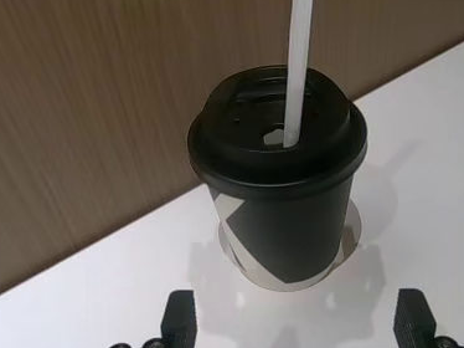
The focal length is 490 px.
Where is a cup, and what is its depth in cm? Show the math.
Position in the image: (281, 199)
Edges: (188, 151), (349, 194)
Size in the image = √((349 - 188)² + (194 - 151)²) = 167 px
True size ≈ 8.3 cm
Depth = focal length · true size / size in the image = 490 · 8.3 / 167 = 24.4 cm
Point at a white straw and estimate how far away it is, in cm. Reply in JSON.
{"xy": [297, 59], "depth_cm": 19.4}
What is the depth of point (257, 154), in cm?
21.9
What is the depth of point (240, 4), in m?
0.314
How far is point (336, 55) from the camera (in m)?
0.397
